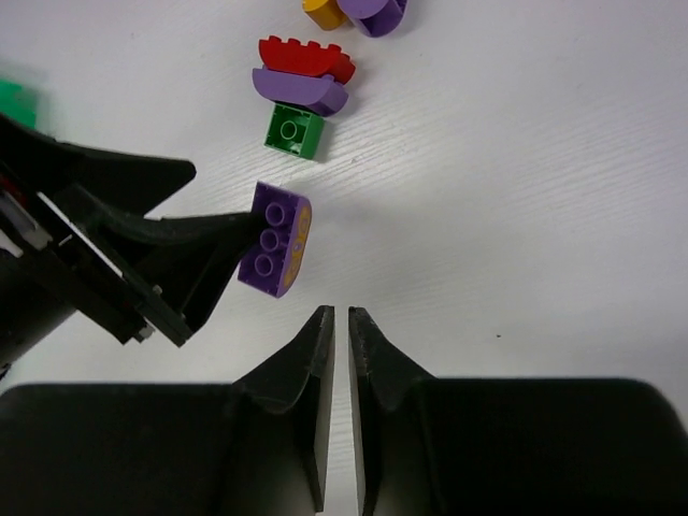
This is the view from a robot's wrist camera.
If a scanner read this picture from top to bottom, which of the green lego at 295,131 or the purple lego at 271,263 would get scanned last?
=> the purple lego
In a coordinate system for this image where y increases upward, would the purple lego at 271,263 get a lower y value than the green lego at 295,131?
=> yes
